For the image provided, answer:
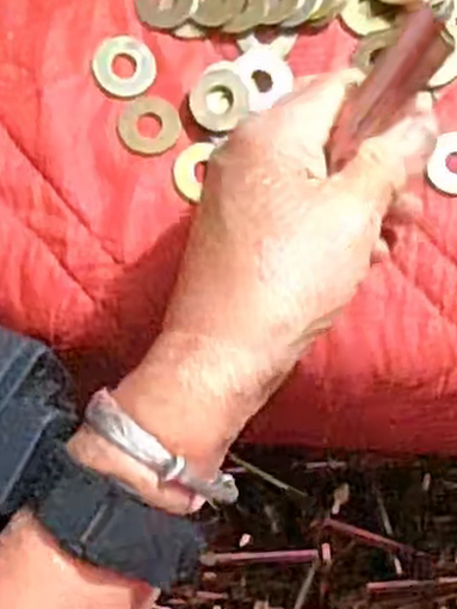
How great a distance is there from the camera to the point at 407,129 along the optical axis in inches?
12.52

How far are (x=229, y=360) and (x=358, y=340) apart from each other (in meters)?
0.106

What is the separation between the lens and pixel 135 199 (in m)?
0.368

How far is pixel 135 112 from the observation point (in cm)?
37.6

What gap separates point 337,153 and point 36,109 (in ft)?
0.433

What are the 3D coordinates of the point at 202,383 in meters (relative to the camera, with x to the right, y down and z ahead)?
(-0.008, 0.024, 0.265)

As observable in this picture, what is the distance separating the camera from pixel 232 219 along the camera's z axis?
0.283 metres

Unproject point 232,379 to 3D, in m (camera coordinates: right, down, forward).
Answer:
(0.001, 0.023, 0.269)

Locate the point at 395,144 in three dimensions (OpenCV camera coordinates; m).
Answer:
(0.057, -0.053, 0.316)

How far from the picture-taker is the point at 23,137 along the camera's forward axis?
371 mm

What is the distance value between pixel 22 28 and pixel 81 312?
0.386ft

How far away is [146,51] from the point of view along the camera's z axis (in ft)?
1.264

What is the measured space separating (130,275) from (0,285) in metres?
0.050

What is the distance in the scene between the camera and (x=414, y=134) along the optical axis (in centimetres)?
31.8

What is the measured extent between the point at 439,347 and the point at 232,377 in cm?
12.6

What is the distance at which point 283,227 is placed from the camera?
0.920 feet

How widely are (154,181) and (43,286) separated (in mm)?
61

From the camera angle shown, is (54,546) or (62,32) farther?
(62,32)

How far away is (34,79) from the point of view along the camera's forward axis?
1.244 ft
